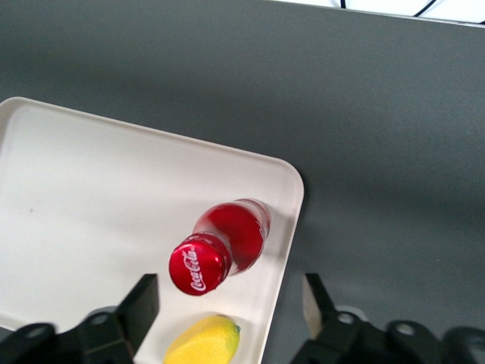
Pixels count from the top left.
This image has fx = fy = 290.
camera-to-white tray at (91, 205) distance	13.3 inches
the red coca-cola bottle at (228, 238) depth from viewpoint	7.0 inches
